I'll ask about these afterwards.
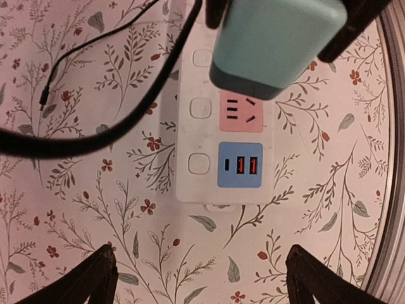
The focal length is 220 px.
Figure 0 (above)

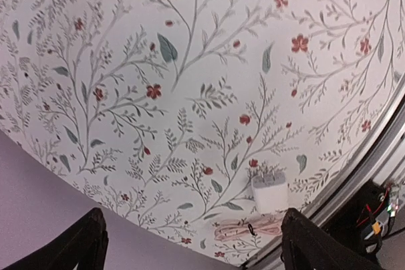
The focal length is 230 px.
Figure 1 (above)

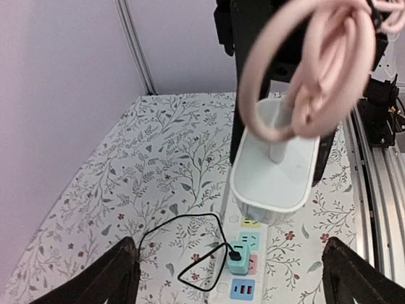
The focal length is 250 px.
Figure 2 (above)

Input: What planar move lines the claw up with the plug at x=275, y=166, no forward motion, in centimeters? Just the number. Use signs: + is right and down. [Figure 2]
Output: [+1.5, -4.0]
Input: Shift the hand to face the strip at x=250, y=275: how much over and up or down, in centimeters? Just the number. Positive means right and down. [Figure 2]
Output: [+3.0, +25.3]
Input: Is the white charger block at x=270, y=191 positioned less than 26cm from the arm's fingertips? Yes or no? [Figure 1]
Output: yes
